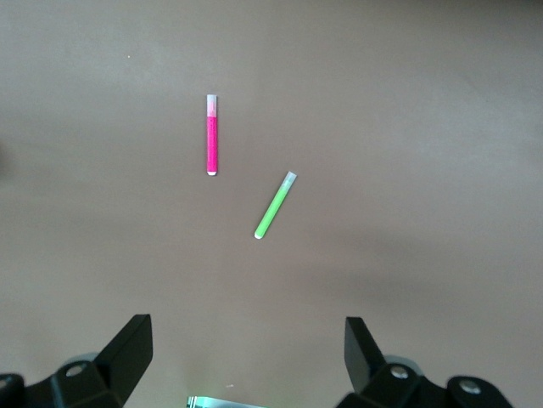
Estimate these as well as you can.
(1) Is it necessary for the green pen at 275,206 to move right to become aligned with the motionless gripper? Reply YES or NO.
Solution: NO
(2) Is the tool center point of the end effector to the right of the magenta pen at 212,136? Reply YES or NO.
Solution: YES
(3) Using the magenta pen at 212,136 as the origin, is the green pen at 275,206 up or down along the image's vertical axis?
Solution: down
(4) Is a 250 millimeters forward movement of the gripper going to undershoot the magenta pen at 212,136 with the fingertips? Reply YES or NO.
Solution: YES
